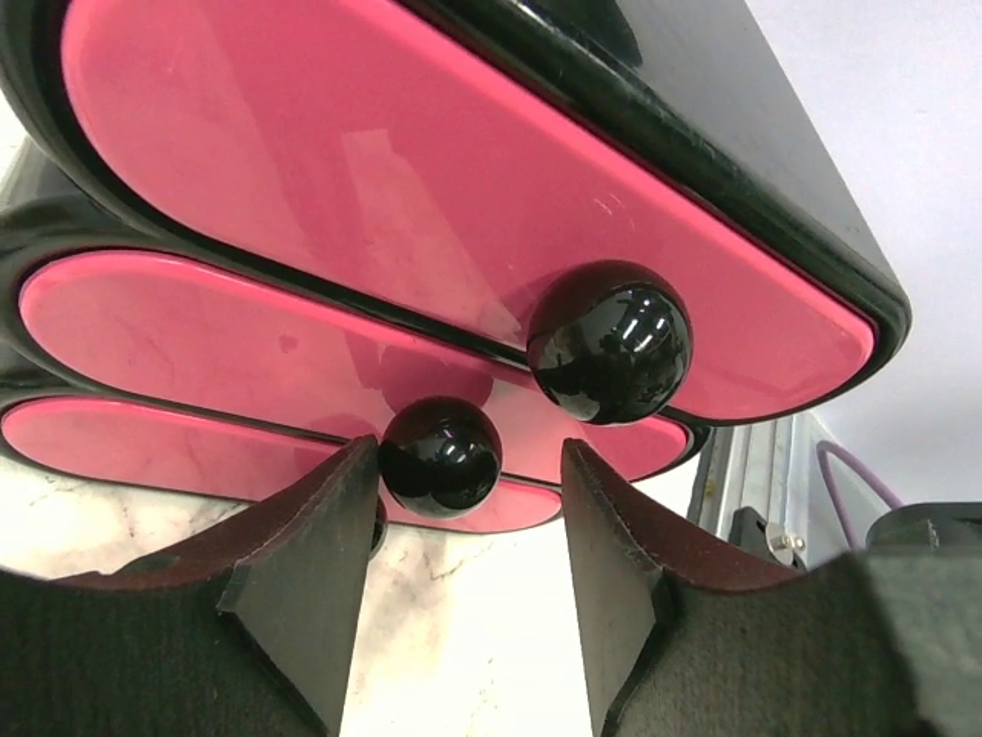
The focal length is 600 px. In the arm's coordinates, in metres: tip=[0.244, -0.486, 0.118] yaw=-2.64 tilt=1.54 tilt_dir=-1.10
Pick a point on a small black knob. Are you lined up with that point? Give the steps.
Small black knob: at (441, 455)
Spot straight below the gripper: (468, 452)
Error right in the picture ≈ -0.009 m
Error up in the picture ≈ -0.005 m
Picture right, in the arm's axes = (cos(yaw), sin(yaw)) = (cos(-2.64), sin(-2.64)) = (-0.877, -0.481)
Picture up, in the arm's axes = (-sin(yaw), cos(yaw)) = (0.481, -0.877)
Move = error right × picture right + error up × picture up = -0.009 × (-0.877, -0.481) + (-0.005) × (0.481, -0.877) = (0.005, 0.009) m
Goal = tip + move = (0.244, -0.486) + (0.005, 0.009) = (0.249, -0.477) m
Length of the move = √(0.005² + 0.009²) = 0.010 m
Lined up (within 0.02 m)? 0.010 < 0.02, so yes
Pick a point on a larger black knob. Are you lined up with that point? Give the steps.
Larger black knob: at (608, 341)
Spot straight below the gripper: (468, 452)
Error right in the picture ≈ -0.011 m (measured parallel to the ground, though from here the point appears right of the landing spot)
Error up in the picture ≈ -0.010 m (measured parallel to the ground, though from here the point appears above the landing spot)
Picture right, in the arm's axes = (cos(yaw), sin(yaw)) = (cos(-2.64), sin(-2.64)) = (-0.877, -0.481)
Picture up, in the arm's axes = (-sin(yaw), cos(yaw)) = (0.481, -0.877)
Move = error right × picture right + error up × picture up = -0.011 × (-0.877, -0.481) + (-0.010) × (0.481, -0.877) = (0.005, 0.014) m
Goal = tip + move = (0.244, -0.486) + (0.005, 0.014) = (0.249, -0.472) m
Length of the move = √(0.005² + 0.014²) = 0.015 m
Lined up (within 0.02 m)? 0.015 < 0.02, so yes
